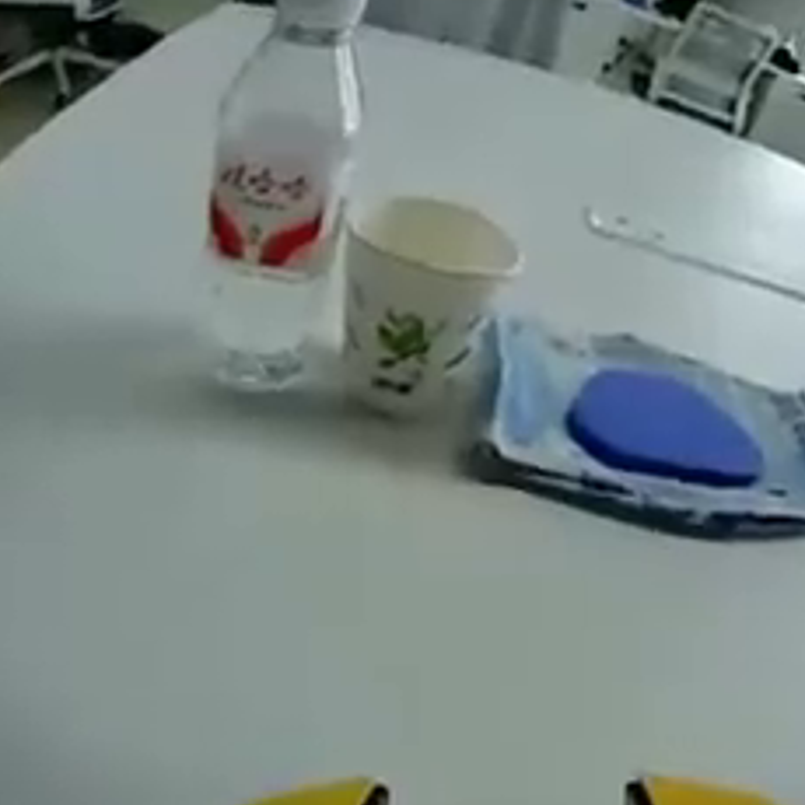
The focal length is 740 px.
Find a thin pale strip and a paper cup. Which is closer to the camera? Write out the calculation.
Thin pale strip: at (708, 264), depth ≈ 58.8 cm
Paper cup: at (425, 302), depth ≈ 27.9 cm
Depths: 27.9 < 58.8
Closer: paper cup
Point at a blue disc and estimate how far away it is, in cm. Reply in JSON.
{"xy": [670, 428], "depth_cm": 36.4}
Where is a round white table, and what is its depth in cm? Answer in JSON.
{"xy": [68, 645], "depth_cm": 19.6}
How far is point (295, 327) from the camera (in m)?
0.29
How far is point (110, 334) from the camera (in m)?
0.30
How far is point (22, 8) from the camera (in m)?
1.91
